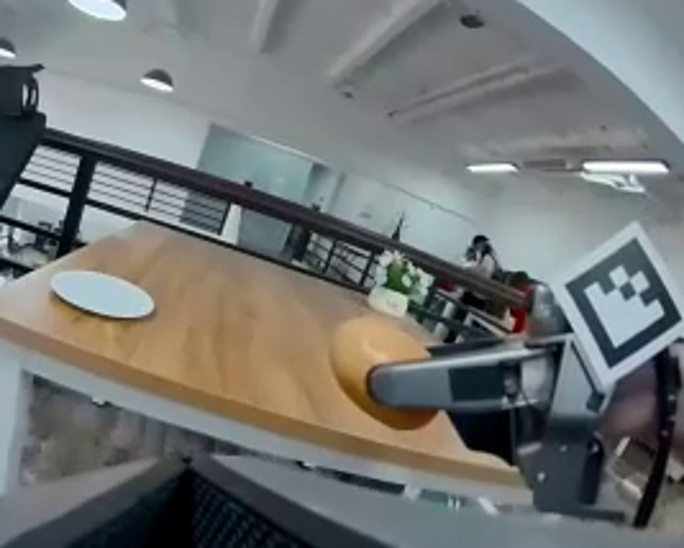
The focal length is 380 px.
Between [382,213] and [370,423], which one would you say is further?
[382,213]

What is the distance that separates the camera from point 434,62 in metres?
5.002

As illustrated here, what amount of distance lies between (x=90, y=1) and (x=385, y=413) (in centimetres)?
347.2

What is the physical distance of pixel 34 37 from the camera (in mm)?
4297

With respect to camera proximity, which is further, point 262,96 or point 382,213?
point 382,213

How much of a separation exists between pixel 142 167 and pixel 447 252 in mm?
6704

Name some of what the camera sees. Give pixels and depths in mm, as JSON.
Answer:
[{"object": "plate", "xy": [101, 290], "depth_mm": 483}]

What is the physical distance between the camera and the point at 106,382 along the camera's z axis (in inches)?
14.32

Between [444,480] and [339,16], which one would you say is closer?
[444,480]

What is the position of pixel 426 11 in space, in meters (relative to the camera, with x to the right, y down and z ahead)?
(1.034, -2.573, 3.696)

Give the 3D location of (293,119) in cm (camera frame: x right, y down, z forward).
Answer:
(-68.5, -256.9, 625.6)

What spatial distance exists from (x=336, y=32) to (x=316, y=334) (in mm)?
5430

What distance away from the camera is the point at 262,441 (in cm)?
43.5

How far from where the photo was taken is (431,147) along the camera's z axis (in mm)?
7006

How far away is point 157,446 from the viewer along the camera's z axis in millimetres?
1239

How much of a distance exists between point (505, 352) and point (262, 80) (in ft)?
21.776

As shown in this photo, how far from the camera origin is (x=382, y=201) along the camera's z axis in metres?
7.032

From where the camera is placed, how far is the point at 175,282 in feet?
2.310
